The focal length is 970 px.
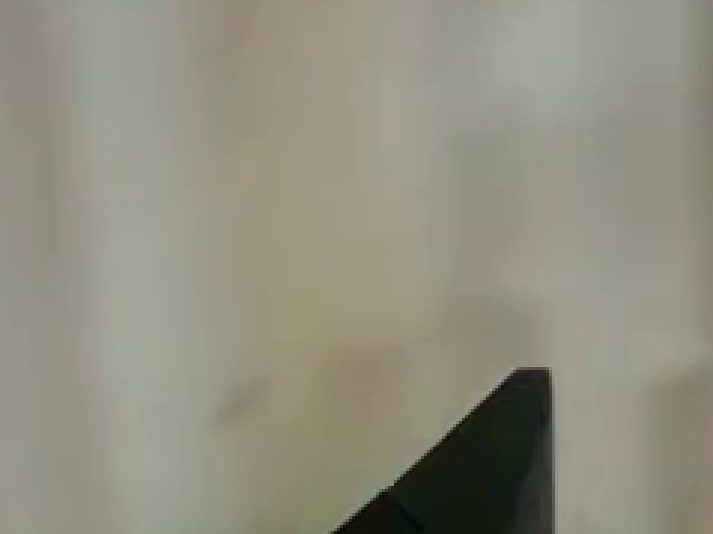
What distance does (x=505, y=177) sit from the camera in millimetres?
263

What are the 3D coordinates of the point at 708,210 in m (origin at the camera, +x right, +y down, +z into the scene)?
(0.094, -0.015, 0.247)

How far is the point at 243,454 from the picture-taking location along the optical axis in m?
0.30

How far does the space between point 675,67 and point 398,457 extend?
0.14m

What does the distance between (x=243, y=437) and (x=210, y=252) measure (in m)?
0.06

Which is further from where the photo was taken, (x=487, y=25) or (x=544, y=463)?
(x=487, y=25)

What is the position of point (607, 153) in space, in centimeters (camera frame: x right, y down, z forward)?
(6.7, -3.1, 25.3)

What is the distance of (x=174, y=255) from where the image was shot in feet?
0.97

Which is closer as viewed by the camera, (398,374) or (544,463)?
(544,463)

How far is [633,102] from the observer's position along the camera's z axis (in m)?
0.25

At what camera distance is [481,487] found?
7.6 cm

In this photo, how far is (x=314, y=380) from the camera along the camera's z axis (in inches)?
11.40

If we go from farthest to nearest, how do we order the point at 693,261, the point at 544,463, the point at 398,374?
1. the point at 398,374
2. the point at 693,261
3. the point at 544,463

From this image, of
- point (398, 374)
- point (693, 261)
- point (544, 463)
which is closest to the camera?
point (544, 463)

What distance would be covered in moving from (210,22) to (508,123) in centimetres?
8.7

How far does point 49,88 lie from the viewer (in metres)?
0.30

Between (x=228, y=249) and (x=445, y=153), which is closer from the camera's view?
(x=445, y=153)

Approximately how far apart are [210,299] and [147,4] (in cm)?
8.4

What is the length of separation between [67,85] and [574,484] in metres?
0.18

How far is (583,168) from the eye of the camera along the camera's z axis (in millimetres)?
256

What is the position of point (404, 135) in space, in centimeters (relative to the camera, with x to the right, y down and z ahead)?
(1.4, -3.6, 26.9)

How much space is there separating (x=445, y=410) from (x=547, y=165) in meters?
0.08

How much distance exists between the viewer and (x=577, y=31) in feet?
0.82
